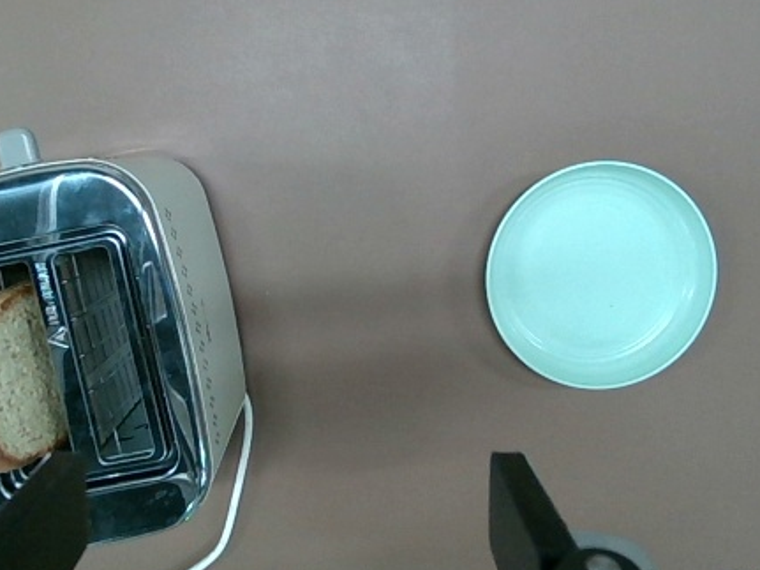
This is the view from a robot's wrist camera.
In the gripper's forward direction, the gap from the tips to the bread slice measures 23.7 centimetres.
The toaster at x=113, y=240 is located 29.2 centimetres from the end effector's fingertips.
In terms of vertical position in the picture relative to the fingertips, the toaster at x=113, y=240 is further up.
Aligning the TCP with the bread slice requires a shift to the left.
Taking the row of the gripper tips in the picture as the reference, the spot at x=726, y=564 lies below it.
